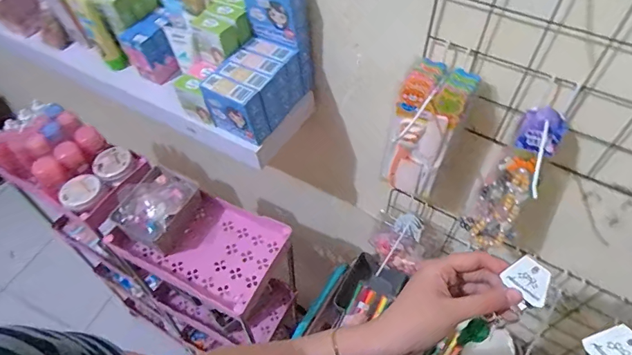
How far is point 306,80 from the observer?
64.2 cm

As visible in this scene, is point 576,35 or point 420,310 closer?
point 420,310

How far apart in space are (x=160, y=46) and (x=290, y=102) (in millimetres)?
227

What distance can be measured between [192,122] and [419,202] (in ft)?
1.306

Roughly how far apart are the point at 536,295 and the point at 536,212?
273 millimetres

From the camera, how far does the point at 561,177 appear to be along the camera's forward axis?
1.802ft

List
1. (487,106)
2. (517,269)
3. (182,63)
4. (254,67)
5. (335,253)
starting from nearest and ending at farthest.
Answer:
(517,269), (487,106), (254,67), (182,63), (335,253)

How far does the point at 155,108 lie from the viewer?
66.2 centimetres

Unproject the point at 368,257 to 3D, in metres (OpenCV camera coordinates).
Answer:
(0.112, 0.173, 0.905)

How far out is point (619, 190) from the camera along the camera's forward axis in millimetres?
504

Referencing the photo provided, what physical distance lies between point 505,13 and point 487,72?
74 millimetres

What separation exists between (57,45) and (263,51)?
1.369 ft

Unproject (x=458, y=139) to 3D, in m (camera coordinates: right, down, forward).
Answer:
(0.198, -0.052, 0.586)

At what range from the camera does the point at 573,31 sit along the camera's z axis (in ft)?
1.378

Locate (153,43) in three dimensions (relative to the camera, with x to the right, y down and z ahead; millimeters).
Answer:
(-253, -209, 654)

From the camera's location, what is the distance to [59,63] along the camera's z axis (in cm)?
78.1

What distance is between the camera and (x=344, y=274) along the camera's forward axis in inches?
35.15

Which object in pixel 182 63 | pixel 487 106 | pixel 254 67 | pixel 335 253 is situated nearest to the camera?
pixel 487 106

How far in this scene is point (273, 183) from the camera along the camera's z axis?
1059 mm

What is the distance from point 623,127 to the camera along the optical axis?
0.451m

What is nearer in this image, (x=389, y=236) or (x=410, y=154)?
(x=410, y=154)

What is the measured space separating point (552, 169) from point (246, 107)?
405 mm

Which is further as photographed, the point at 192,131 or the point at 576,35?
the point at 192,131
